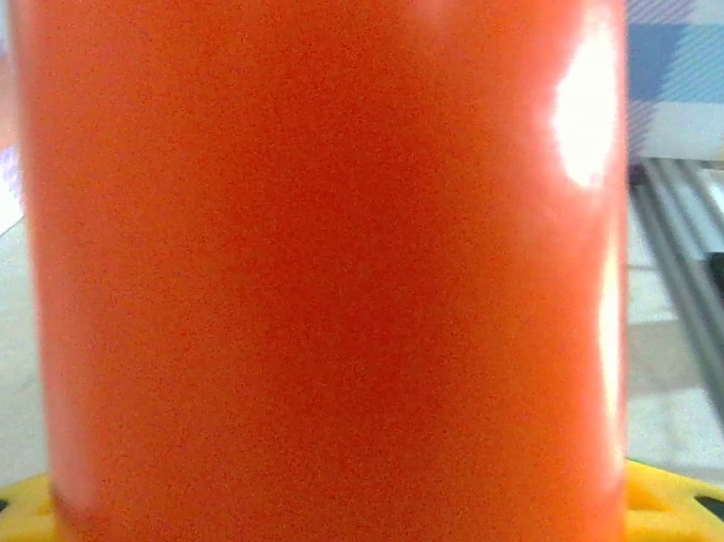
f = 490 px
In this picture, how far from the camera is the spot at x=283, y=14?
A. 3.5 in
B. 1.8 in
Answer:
B
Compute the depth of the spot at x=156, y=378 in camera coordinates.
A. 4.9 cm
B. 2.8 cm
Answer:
A
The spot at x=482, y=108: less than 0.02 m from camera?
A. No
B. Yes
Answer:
A
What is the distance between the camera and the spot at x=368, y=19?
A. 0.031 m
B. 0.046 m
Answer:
B
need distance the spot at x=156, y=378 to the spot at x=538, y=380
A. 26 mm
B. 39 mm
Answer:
B
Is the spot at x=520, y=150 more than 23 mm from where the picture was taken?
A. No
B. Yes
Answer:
B
